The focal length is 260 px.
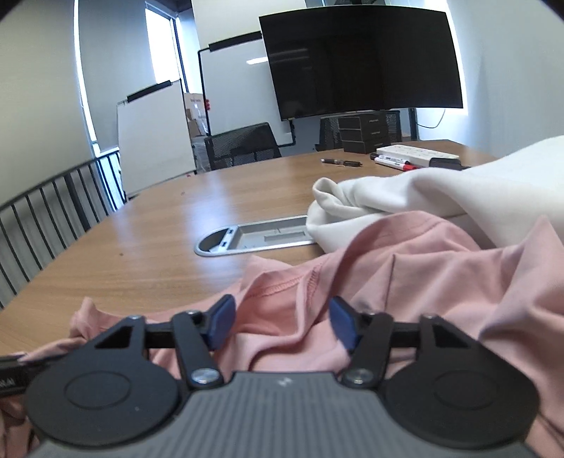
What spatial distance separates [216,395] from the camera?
51 mm

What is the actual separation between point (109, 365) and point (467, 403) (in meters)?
0.090

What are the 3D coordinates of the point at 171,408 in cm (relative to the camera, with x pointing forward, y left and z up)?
(4.5, 2.4, -3.5)

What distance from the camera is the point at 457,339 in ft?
0.238

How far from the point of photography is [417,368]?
5.7cm

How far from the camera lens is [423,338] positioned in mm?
75

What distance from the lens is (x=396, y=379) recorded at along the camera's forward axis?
2.13 inches

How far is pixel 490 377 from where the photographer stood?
4.6 centimetres

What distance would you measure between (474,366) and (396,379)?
0.025 metres

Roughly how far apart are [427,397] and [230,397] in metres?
0.045

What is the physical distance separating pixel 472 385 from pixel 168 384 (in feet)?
0.244

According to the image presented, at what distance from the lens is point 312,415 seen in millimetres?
46

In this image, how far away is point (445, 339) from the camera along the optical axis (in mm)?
78

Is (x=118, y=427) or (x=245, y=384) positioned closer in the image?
(x=118, y=427)

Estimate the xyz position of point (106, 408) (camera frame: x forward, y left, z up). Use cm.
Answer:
(4.0, 3.9, -3.6)

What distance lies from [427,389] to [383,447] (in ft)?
0.068

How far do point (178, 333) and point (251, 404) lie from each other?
4.4cm

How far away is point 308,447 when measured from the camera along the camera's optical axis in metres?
0.037

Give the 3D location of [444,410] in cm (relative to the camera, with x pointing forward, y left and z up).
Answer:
(4.1, -3.5, -3.6)
